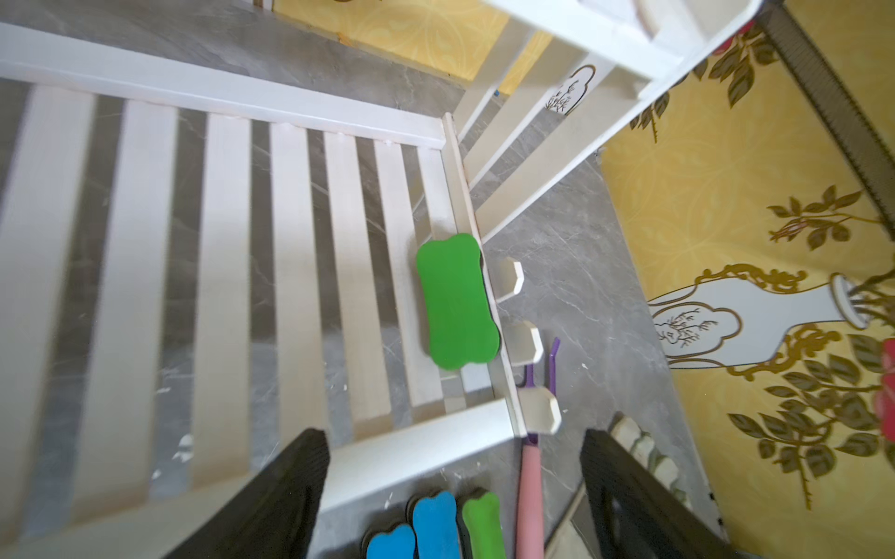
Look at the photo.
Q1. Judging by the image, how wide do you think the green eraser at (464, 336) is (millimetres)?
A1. Probably around 35 mm.

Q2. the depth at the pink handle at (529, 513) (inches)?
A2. Approximately 11.7 in.

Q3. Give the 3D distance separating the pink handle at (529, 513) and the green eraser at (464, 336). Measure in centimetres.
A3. Looks like 23.1 cm.

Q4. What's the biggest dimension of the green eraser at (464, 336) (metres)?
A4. around 0.069 m

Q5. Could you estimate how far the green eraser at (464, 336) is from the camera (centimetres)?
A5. 17.2 cm, roughly.

